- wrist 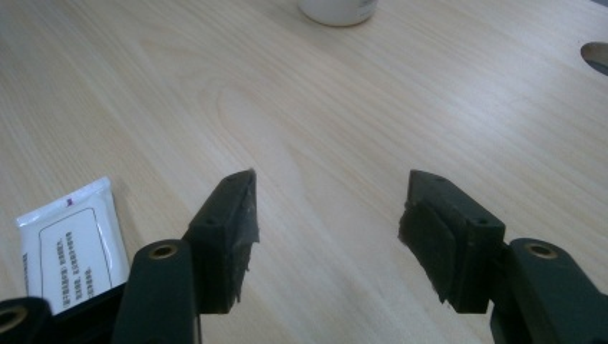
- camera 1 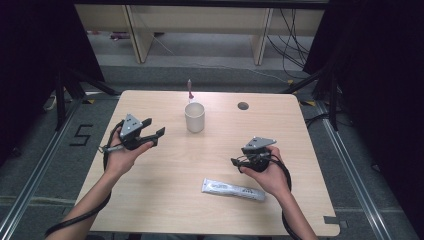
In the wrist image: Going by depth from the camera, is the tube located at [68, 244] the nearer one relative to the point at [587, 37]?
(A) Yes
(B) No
(A)

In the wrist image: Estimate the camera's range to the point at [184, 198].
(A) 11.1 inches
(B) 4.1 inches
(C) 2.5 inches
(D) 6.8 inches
(D)

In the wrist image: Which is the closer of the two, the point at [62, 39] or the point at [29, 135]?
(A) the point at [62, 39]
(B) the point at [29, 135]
(B)

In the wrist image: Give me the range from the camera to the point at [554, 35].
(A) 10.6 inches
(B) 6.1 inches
(A)

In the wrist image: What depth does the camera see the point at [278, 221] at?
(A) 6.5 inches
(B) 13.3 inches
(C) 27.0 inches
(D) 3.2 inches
(A)

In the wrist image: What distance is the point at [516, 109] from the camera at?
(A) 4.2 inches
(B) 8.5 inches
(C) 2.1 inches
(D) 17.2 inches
(B)

